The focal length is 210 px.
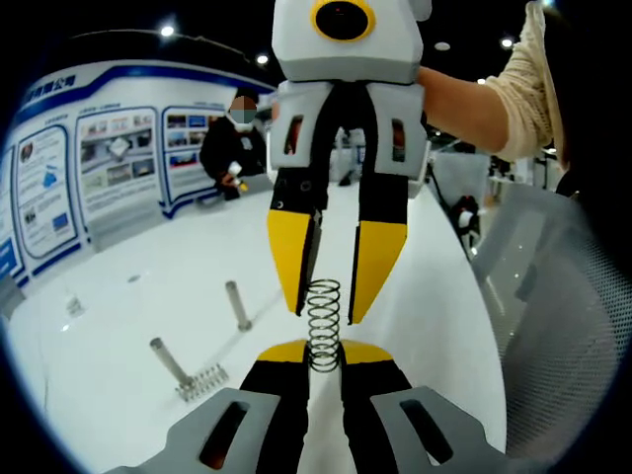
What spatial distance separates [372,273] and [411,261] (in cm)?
27.2

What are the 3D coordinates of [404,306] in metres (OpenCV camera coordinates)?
(0.098, 0.075, 0.220)

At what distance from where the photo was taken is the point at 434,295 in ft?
0.751

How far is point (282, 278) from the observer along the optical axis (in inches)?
3.63

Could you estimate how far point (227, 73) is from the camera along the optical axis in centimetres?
201.2

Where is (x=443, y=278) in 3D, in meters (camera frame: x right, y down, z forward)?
(0.179, 0.053, 0.260)

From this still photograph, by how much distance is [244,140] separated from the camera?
1410 mm

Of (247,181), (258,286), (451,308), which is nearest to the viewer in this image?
(451,308)

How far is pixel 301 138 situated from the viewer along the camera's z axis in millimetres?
95

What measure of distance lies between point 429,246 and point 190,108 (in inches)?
105.82

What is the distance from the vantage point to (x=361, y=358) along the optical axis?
81 mm

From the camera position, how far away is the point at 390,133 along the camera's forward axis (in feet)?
0.285

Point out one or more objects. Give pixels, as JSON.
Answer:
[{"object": "spring", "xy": [325, 320]}]

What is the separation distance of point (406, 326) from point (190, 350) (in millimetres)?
228

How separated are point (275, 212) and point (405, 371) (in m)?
0.159

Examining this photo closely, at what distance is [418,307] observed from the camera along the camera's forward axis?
215 millimetres

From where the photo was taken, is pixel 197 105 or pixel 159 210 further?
pixel 197 105

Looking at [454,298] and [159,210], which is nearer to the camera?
[454,298]
